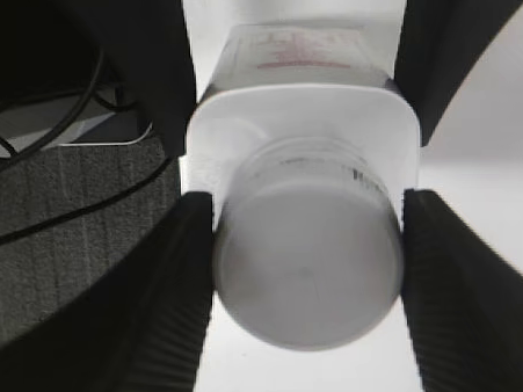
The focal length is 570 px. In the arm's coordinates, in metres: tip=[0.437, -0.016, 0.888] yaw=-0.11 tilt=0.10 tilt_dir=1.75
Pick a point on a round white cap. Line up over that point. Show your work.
Round white cap: at (307, 269)
Where the gripper would land: (310, 235)
Gap right in the picture ≈ -0.001 m
Gap up in the picture ≈ -0.003 m
Picture right, in the arm's axes = (cos(yaw), sin(yaw)) = (cos(-0.11), sin(-0.11)) = (0.994, -0.110)
Picture up, in the arm's axes = (-sin(yaw), cos(yaw)) = (0.110, 0.994)
Move = gap right * picture right + gap up * picture up = -0.001 * (0.994, -0.110) + (-0.003) * (0.110, 0.994) = (-0.001, -0.003) m
Target = tip + move = (0.437, -0.016) + (-0.001, -0.003) = (0.436, -0.019) m
Length of the move = sqrt((-0.001)^2 + (-0.003)^2) = 0.003 m
Lined up before moving (within 0.02 m)? 0.003 < 0.02, so yes
